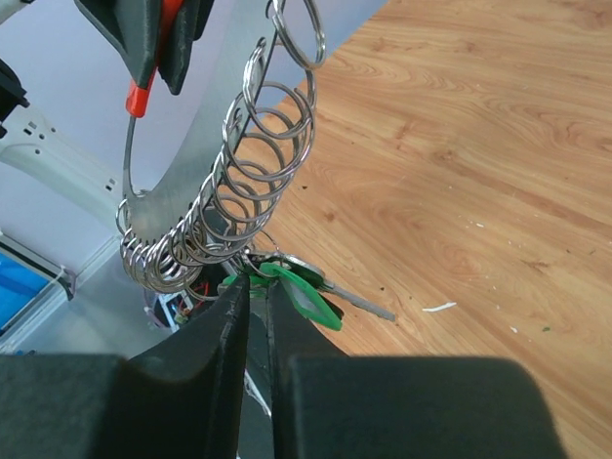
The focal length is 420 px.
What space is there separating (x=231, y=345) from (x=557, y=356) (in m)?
0.363

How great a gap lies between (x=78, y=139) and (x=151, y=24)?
71.2cm

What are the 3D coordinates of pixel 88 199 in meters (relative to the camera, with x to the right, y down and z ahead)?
(-0.260, -0.036, 0.481)

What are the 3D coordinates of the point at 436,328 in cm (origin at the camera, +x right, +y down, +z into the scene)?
(13.0, 10.0, 43.2)

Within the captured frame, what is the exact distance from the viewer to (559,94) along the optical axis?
529 mm

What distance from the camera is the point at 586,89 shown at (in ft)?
1.693

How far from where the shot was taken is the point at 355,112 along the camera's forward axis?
0.709m

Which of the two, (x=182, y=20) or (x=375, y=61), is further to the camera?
(x=375, y=61)

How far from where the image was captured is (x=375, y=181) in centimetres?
59.5

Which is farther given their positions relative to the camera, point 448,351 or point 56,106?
point 56,106

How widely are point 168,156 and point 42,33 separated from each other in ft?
0.989

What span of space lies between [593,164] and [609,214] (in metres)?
0.065

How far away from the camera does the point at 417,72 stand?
690 mm

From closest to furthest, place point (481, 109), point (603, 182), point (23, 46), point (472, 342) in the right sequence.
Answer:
1. point (472, 342)
2. point (603, 182)
3. point (481, 109)
4. point (23, 46)

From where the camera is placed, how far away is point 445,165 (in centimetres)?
55.0

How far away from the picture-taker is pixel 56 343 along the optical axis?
745mm

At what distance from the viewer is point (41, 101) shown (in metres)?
0.677
